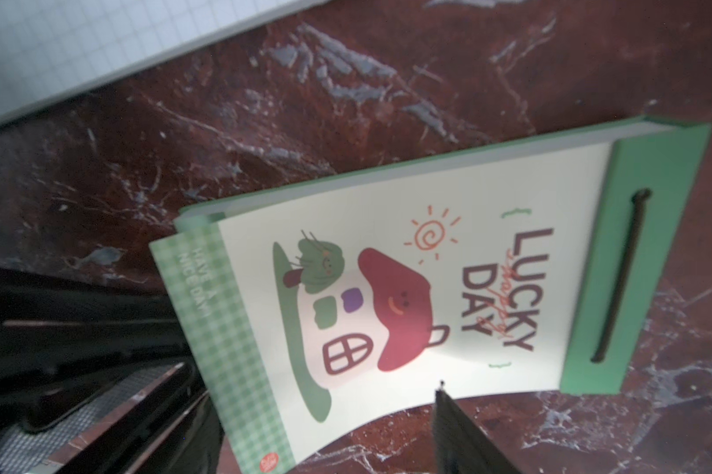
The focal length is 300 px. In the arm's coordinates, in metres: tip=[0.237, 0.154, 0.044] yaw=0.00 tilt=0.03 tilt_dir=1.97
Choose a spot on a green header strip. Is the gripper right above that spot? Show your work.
Green header strip: pixel (655, 162)
Going straight down, the gripper lands at: (326, 368)
Gap right in the picture ≈ 0.083 m
Gap up in the picture ≈ 0.071 m
Picture right, in the arm's axes = (cos(yaw), sin(yaw)) = (cos(0.00), sin(0.00)) = (1.000, 0.000)
Picture up, in the arm's axes = (-sin(yaw), cos(yaw)) = (0.000, 1.000)
Move = gap right × picture right + gap up × picture up = 0.083 × (1.000, 0.000) + 0.071 × (0.000, 1.000) = (0.083, 0.071) m
Goal = tip + move = (0.237, 0.154) + (0.083, 0.071) = (0.320, 0.225) m
Distance to move = √(0.083² + 0.071²) = 0.109 m
Lined up (within 0.02 m)? 0.109 ≥ 0.02, so no
